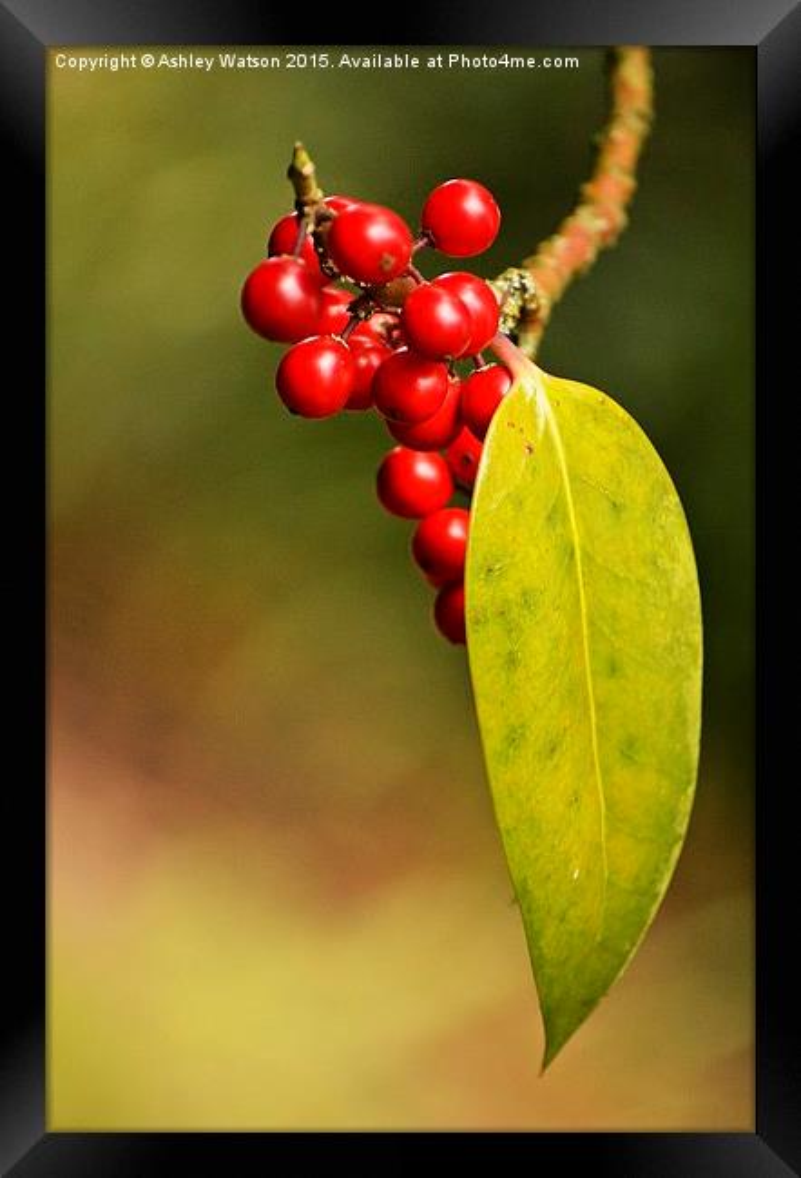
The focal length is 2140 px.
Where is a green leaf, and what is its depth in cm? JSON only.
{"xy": [580, 675], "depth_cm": 22.1}
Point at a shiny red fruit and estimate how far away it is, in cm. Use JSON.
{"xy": [316, 376], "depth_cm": 21.9}
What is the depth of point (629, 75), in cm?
28.5
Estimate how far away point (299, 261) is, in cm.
21.7
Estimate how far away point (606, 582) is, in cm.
22.2
